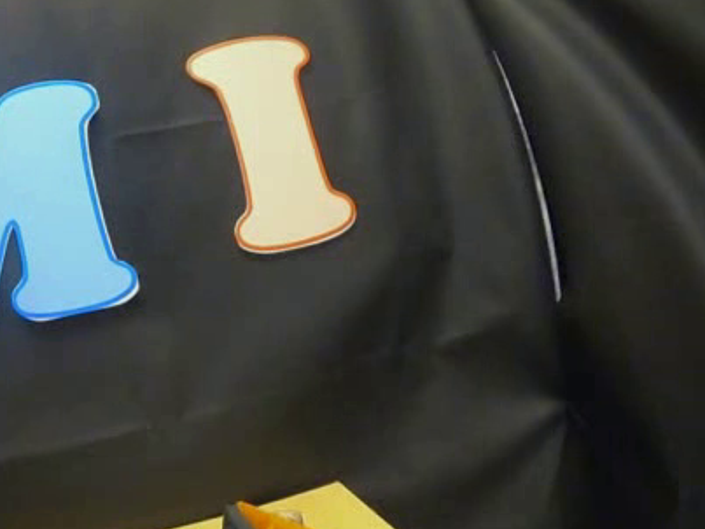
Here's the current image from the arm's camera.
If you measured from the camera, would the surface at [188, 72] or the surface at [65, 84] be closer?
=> the surface at [65, 84]
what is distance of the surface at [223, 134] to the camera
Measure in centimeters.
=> about 64.9 cm
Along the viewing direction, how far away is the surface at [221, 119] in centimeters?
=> about 64.8 cm
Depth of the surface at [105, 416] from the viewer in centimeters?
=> about 58.6 cm
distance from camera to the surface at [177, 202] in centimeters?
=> about 62.1 cm
